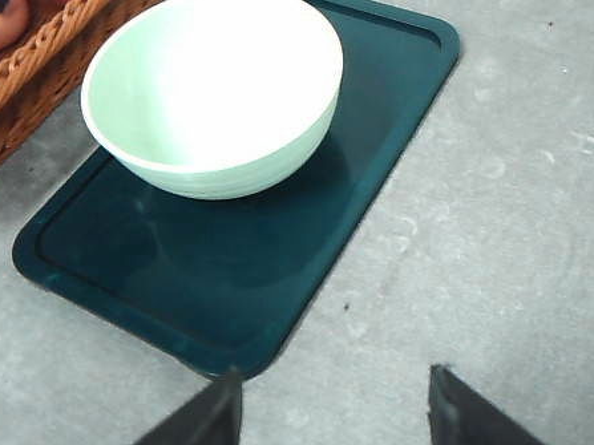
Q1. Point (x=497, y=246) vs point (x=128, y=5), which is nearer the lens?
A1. Point (x=497, y=246)

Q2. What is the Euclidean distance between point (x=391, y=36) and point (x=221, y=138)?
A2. 136 mm

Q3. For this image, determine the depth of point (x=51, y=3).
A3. 442 mm

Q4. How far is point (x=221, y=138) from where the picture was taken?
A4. 353 mm

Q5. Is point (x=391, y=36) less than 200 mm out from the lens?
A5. No

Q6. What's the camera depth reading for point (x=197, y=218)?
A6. 336 mm

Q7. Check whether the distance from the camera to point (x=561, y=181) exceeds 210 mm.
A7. Yes

